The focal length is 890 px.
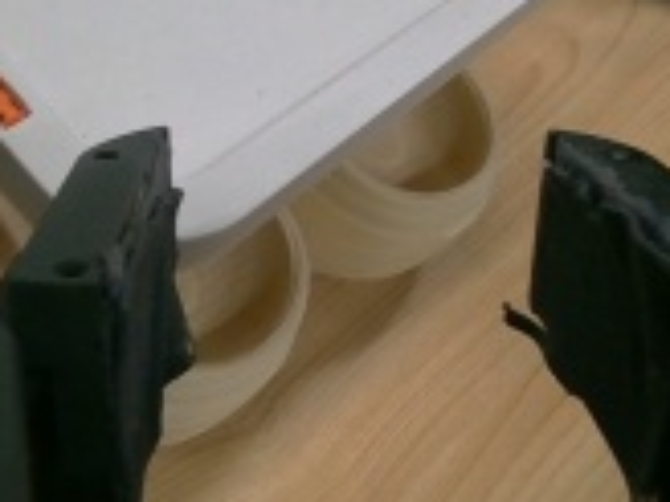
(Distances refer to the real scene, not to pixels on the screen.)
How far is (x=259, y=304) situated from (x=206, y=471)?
0.222 ft

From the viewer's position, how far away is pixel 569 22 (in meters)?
0.450

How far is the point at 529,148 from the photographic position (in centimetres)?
40.1

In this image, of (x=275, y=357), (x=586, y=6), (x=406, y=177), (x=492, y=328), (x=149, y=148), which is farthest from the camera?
(x=586, y=6)

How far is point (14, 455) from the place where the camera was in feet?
0.197

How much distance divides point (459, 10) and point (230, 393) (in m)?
0.129

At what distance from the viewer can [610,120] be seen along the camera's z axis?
0.428 metres

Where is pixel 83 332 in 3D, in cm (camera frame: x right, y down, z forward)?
(-2.1, 0.7, 7.2)

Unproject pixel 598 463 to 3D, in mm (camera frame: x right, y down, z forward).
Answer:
(97, 78, 342)

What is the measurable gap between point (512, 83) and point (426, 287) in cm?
12.3

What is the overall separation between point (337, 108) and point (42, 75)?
4.7 centimetres

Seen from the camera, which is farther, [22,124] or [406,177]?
[406,177]

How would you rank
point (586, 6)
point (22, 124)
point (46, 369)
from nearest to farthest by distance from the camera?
point (46, 369)
point (22, 124)
point (586, 6)

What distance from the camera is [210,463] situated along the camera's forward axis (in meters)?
0.287

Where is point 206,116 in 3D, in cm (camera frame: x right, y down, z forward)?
(-2.0, -2.1, 13.6)

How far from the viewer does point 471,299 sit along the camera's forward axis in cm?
35.3

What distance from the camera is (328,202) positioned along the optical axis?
0.277 meters

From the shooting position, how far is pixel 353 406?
1.031ft

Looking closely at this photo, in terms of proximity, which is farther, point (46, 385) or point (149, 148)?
point (149, 148)

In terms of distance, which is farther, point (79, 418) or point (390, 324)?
point (390, 324)

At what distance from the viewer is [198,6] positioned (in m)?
0.144

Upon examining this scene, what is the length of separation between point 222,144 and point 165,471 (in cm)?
17.3

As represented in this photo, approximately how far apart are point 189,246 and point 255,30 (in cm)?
4.7
